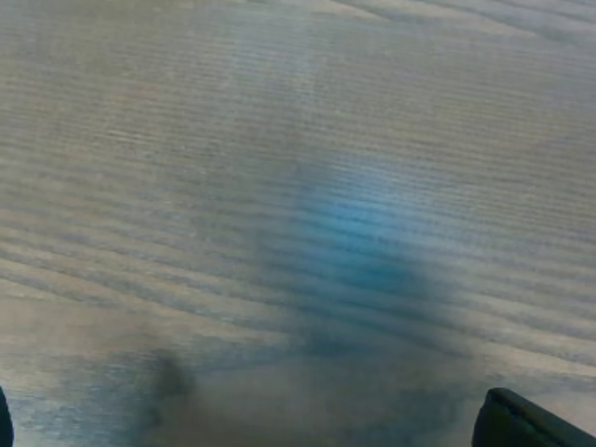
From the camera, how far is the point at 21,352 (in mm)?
168

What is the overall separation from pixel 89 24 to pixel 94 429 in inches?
7.74

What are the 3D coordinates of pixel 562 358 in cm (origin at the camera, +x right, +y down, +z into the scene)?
(9.6, 5.0, 19.7)

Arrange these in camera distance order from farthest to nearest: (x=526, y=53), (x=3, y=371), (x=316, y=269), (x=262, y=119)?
(x=526, y=53)
(x=262, y=119)
(x=316, y=269)
(x=3, y=371)

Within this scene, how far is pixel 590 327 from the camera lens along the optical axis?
205 mm

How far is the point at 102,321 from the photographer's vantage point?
0.584 feet

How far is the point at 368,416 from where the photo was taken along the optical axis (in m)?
0.176

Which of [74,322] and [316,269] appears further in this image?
[316,269]

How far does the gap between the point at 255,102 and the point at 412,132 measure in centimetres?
7.3

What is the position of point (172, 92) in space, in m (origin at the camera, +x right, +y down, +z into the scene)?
(-0.059, -0.061, 0.235)

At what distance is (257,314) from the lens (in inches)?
7.40

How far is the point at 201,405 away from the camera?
170mm

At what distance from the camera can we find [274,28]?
26.4 centimetres

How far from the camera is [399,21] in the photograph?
279mm

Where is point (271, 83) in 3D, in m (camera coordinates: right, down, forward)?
(-0.013, -0.067, 0.246)

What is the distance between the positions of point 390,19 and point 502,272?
0.148 metres

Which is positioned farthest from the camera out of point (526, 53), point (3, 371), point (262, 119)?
point (526, 53)

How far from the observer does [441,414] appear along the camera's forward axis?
0.180 m

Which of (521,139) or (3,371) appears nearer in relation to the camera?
(3,371)

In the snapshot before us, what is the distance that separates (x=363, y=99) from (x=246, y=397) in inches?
5.86

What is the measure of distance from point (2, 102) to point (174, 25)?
0.093m

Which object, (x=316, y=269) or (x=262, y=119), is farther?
(x=262, y=119)

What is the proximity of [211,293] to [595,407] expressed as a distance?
0.142 m
